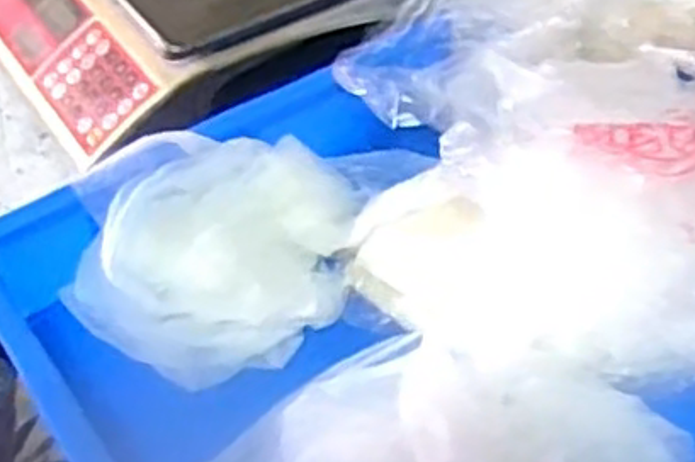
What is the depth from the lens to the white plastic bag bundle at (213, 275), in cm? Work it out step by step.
Opposite edges: (64, 290), (345, 290)
Real size across the view: about 19.2 cm
Size in the image = 345 - 64 = 281 px
Focal length: about 1040 px
Depth = focal length * real size / size in the image = 1040 * 19.2 / 281 = 71.1 cm
